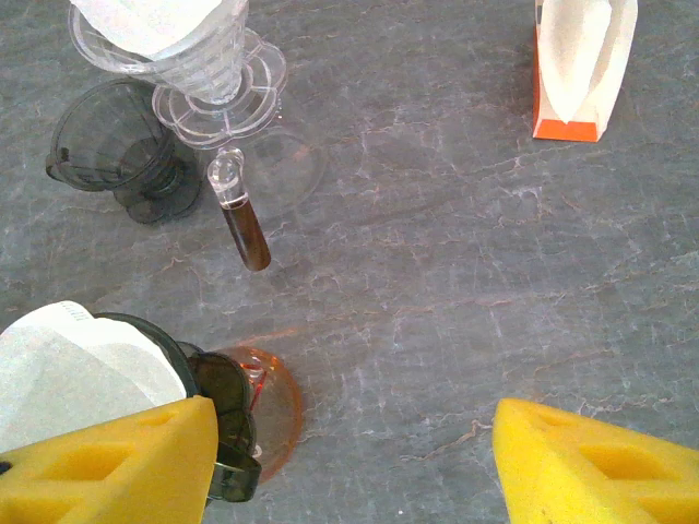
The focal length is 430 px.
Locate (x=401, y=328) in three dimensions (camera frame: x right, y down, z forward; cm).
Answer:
(3.7, 5.5, 33.8)

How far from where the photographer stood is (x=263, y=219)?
1.266 feet

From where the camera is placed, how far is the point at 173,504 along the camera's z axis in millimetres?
73

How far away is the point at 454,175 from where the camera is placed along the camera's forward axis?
0.373m

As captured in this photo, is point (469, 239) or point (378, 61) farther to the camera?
point (378, 61)

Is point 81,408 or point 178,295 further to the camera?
point 178,295

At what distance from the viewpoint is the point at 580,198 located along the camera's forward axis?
1.145ft

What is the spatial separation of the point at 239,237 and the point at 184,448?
0.247 m

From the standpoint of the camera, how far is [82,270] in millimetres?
400

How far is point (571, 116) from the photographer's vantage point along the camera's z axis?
0.340m

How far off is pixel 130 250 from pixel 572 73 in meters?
0.404

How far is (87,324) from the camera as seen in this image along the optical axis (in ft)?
0.606

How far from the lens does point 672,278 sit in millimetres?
318

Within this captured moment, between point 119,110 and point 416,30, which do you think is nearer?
point 119,110

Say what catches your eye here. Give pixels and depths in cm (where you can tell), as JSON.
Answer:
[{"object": "filter", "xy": [76, 366], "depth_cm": 19.7}, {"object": "dark dripper", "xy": [218, 393]}, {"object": "brown handle", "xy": [246, 229], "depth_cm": 30.8}]

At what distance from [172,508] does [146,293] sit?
346mm

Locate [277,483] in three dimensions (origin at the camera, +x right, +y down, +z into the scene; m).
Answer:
(-0.056, 0.167, 0.315)

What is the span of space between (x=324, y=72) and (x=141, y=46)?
0.255 m
